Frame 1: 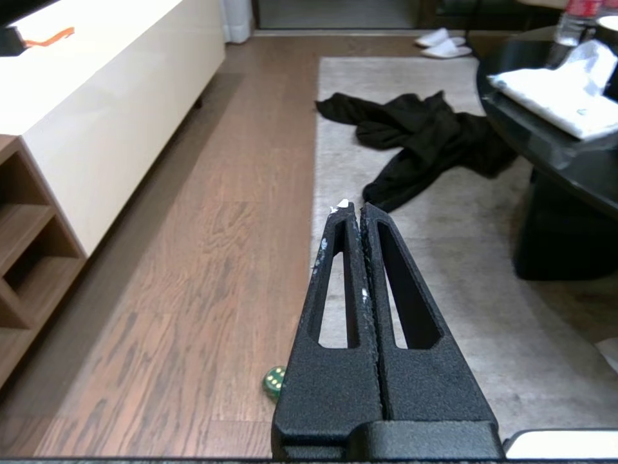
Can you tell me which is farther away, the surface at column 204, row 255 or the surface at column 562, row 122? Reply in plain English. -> As for the surface at column 204, row 255 and the surface at column 562, row 122, the farther away is the surface at column 204, row 255.
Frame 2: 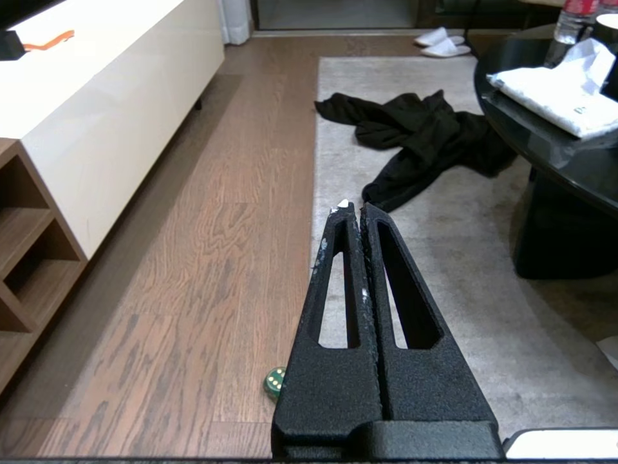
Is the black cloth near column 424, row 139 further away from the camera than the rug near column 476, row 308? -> Yes.
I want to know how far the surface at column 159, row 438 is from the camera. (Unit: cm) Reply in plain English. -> The range from the camera to the surface at column 159, row 438 is 73.2 cm.
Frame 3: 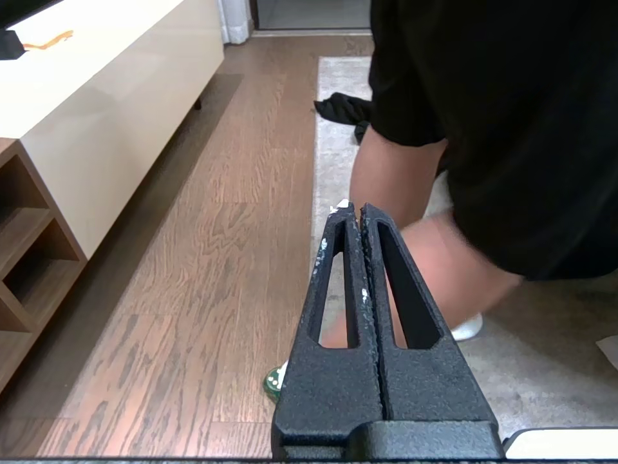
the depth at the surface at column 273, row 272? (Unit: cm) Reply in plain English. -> The distance between the camera and the surface at column 273, row 272 comes out to 100.7 cm.
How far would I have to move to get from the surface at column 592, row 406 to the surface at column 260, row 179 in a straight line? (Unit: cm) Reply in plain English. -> Measured in 3D, the distance from the surface at column 592, row 406 to the surface at column 260, row 179 is 99.0 cm.
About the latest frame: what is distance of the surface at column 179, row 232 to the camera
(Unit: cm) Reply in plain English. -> The range from the camera to the surface at column 179, row 232 is 113.0 cm.
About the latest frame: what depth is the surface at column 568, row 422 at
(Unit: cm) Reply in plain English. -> Relative to the camera, the surface at column 568, row 422 sits at a depth of 70.5 cm.
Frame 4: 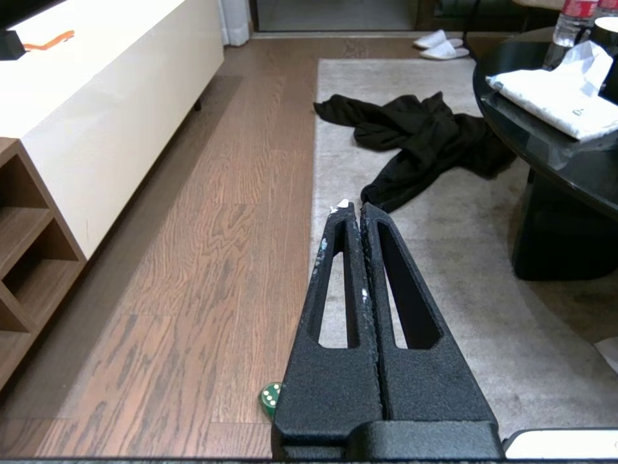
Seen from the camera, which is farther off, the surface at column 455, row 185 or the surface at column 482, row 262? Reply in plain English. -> Ranking the surface at column 455, row 185 and the surface at column 482, row 262 by depth, the farther comes out as the surface at column 455, row 185.
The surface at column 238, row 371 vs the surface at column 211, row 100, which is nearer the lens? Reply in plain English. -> Of the surface at column 238, row 371 and the surface at column 211, row 100, the camera is closer to the surface at column 238, row 371.
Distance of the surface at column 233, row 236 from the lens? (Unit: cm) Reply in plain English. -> The camera sees the surface at column 233, row 236 at a depth of 111.1 cm.
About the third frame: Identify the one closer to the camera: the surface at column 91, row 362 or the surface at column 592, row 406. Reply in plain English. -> Depth-wise, of the surface at column 91, row 362 and the surface at column 592, row 406, the nearer is the surface at column 592, row 406.
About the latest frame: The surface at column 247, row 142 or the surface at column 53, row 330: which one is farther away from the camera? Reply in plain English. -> As for the surface at column 247, row 142 and the surface at column 53, row 330, the farther away is the surface at column 247, row 142.
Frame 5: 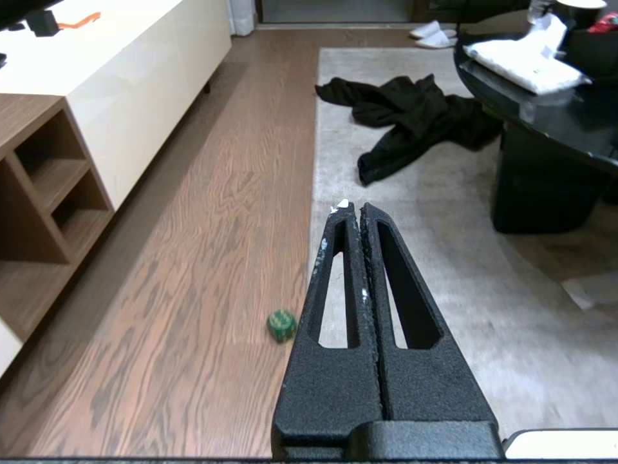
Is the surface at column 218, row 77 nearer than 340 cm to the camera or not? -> Yes.
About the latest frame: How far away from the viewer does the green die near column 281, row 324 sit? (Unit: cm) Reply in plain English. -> The camera depth at the green die near column 281, row 324 is 84.6 cm.
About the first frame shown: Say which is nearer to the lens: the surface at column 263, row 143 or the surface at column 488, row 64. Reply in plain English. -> Of the two, the surface at column 263, row 143 and the surface at column 488, row 64, the one nearest the camera is the surface at column 488, row 64.
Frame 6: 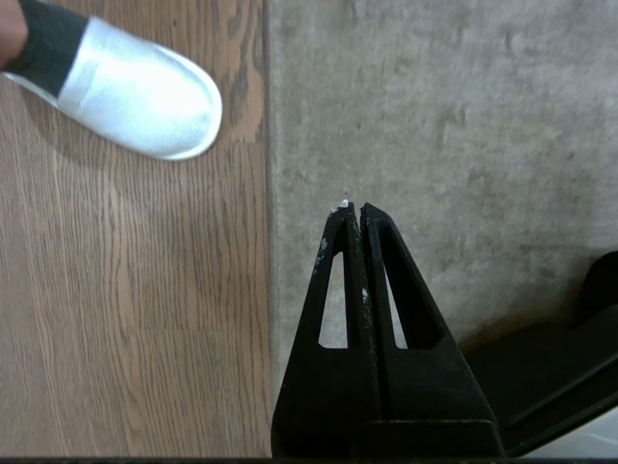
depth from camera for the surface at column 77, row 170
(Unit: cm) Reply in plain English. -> The surface at column 77, row 170 lies at roughly 48.6 cm from the camera.
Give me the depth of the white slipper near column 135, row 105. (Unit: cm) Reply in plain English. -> From the look of it, the white slipper near column 135, row 105 is 41.6 cm from the camera.
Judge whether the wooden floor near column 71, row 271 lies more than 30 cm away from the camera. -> Yes.
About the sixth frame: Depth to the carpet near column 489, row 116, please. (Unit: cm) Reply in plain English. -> The depth of the carpet near column 489, row 116 is 44.5 cm.
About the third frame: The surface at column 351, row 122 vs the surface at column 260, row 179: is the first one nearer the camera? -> No.
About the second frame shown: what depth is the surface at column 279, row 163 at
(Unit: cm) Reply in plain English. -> The camera is separated from the surface at column 279, row 163 by 136.1 cm.
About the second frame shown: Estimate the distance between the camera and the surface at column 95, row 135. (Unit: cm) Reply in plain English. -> Along the camera's viewing axis, the surface at column 95, row 135 is 88.6 cm out.
